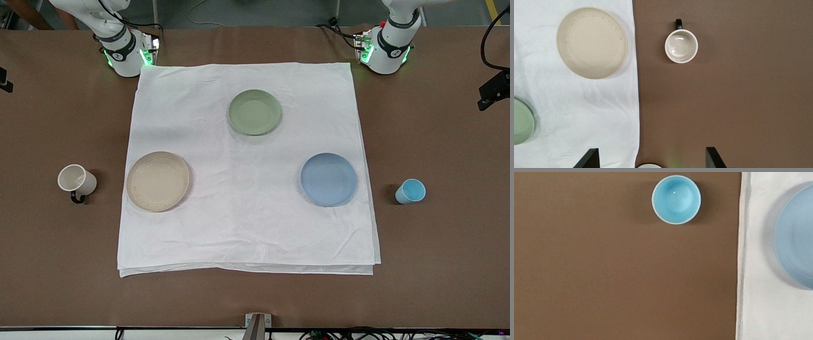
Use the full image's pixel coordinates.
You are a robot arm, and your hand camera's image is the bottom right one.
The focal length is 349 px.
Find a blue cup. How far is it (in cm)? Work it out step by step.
Position in the image: (676, 200)
Opposite edges: (651, 199), (701, 199)
Apparent size = 701 − 651 = 50 px
True size ≈ 8.2 cm
Distance = focal length × true size / apparent size = 349 × 8.2 / 50 = 57.2 cm
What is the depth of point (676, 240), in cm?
63.4
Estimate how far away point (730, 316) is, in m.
0.65
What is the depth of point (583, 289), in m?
0.66
